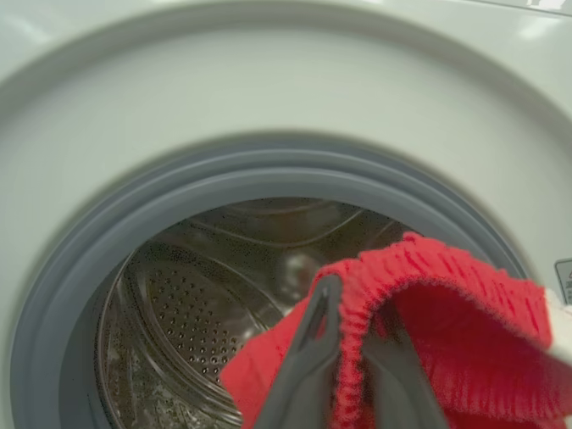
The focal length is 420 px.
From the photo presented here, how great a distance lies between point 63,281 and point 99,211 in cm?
4.2

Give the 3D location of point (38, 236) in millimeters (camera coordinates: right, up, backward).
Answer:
(-123, -11, -224)

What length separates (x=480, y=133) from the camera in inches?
8.04

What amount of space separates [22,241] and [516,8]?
271 mm

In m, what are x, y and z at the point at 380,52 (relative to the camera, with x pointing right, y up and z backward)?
(0.047, 0.079, -0.198)

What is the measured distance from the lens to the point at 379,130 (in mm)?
207

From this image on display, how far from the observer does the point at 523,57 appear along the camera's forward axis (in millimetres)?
185

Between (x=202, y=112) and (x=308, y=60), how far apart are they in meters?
0.06

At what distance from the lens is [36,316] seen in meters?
0.23

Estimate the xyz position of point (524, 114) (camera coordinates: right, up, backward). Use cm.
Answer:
(12.5, 5.3, -19.9)

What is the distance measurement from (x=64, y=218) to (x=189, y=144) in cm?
7.3

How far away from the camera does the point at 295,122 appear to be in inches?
8.17

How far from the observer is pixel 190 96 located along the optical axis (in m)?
0.21

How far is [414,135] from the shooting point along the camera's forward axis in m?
0.21

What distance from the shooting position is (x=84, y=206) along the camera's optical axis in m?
0.22

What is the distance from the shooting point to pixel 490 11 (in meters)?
0.18

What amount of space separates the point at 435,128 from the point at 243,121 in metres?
0.10

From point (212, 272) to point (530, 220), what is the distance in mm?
424
